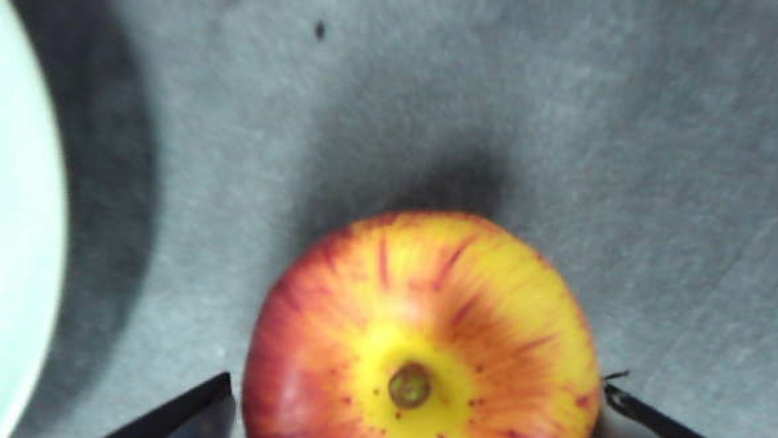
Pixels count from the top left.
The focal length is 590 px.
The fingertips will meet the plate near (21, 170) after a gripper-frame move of 96 millimetres left, 43 millimetres up and 32 millimetres forward.
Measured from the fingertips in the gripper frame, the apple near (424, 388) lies 2 millimetres right, 16 millimetres up and 25 millimetres back.
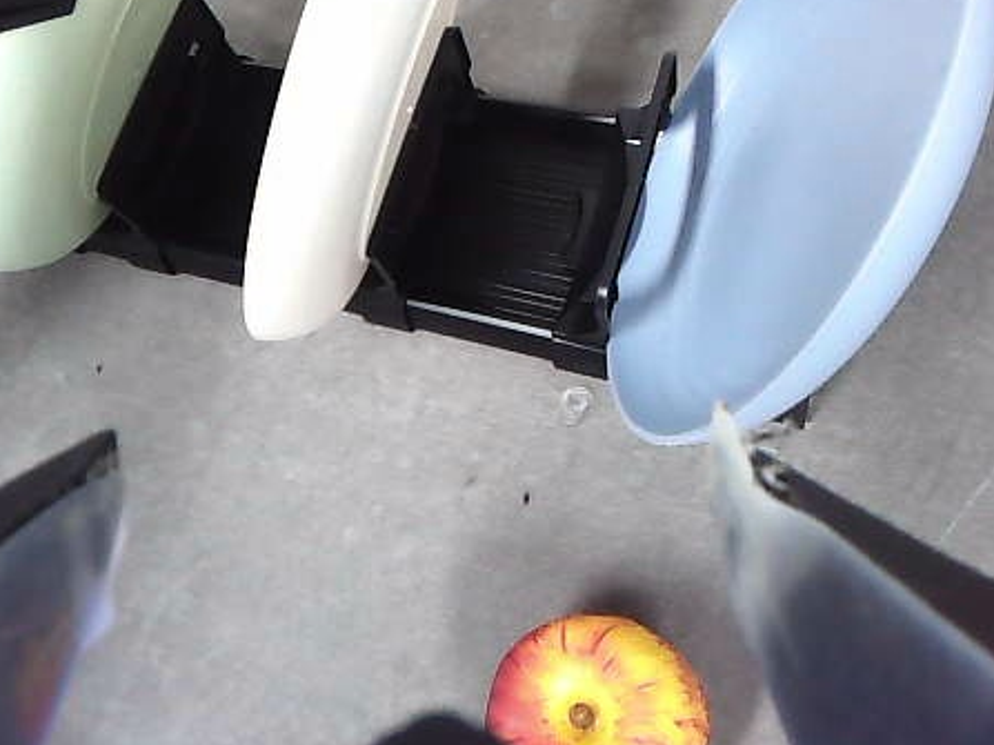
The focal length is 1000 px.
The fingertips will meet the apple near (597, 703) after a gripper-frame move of 54 millimetres right, 167 millimetres down and 126 millimetres forward.
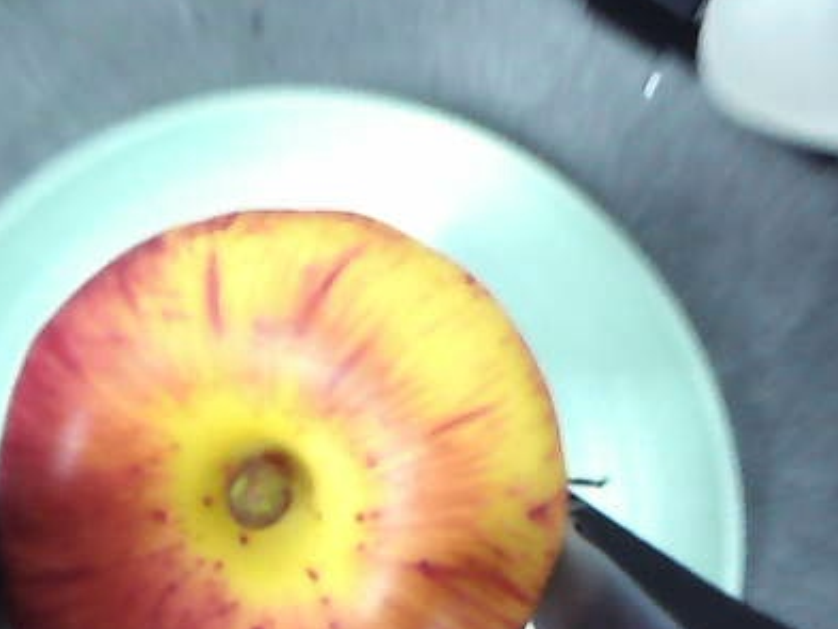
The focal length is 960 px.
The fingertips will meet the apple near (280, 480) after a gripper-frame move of 0 millimetres left, 18 millimetres up and 25 millimetres back.
